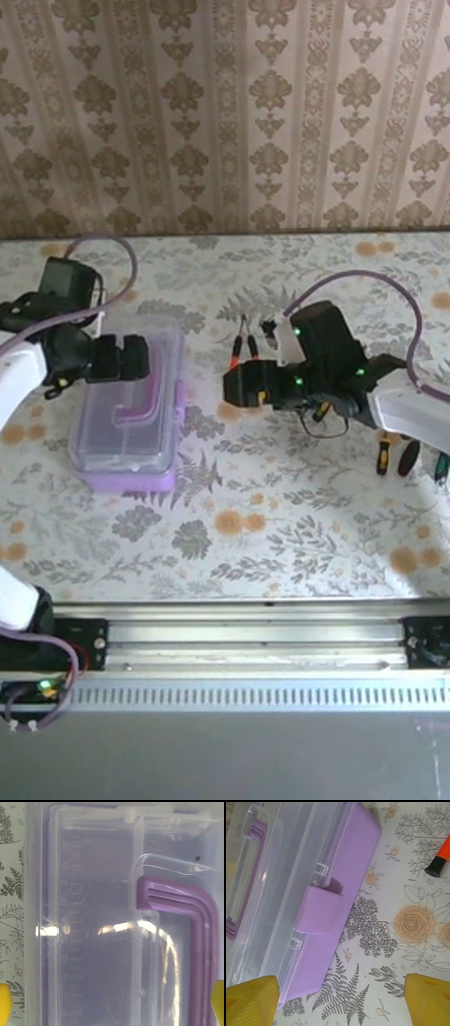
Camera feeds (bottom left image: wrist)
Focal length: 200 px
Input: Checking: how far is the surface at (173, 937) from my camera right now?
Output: 24.6 centimeters
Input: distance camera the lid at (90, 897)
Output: 23.2 centimeters
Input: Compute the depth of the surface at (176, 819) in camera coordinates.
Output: 24.8 centimeters
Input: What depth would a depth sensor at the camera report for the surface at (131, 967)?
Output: 23.8 centimeters
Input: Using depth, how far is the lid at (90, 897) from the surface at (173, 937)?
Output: 11.2 centimeters
